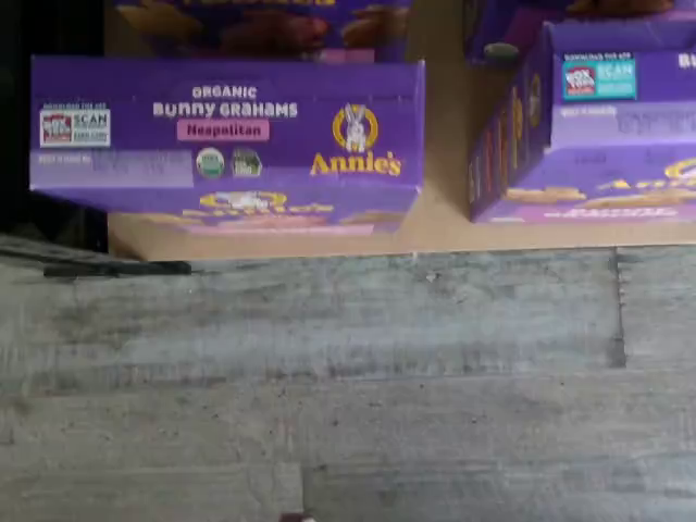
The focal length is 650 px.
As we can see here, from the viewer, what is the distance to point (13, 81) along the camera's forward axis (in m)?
0.37

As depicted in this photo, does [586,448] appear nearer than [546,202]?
No

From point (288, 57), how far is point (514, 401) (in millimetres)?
290

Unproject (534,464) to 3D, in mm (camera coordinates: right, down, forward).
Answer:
(129, 139, 479)

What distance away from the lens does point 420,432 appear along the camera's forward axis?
48.4 cm

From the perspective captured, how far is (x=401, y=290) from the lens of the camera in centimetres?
49.3

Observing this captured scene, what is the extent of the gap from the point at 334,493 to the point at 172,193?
0.31 metres

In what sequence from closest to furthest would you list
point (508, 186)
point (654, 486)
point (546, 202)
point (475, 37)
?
point (508, 186)
point (546, 202)
point (475, 37)
point (654, 486)

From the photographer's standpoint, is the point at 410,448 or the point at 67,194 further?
the point at 410,448

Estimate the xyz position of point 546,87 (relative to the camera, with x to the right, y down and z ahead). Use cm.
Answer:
(6.6, -6.4, 22.9)

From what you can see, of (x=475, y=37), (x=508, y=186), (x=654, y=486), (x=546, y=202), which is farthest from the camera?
(x=654, y=486)

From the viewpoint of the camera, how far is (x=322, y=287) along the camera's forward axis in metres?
0.50

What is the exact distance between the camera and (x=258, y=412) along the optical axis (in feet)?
1.61

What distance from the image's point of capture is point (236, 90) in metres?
0.23

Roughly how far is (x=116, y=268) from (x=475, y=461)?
29.8 cm

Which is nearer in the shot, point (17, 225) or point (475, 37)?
point (17, 225)

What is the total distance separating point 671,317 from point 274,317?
11.55 inches

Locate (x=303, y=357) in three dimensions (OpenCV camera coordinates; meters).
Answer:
(-0.040, 0.063, 0.493)

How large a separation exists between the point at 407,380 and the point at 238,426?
13.1 cm

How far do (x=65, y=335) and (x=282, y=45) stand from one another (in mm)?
295

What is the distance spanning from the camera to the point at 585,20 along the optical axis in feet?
1.16

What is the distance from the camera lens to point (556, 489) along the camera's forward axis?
0.48 metres

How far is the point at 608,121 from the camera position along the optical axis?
0.23 meters
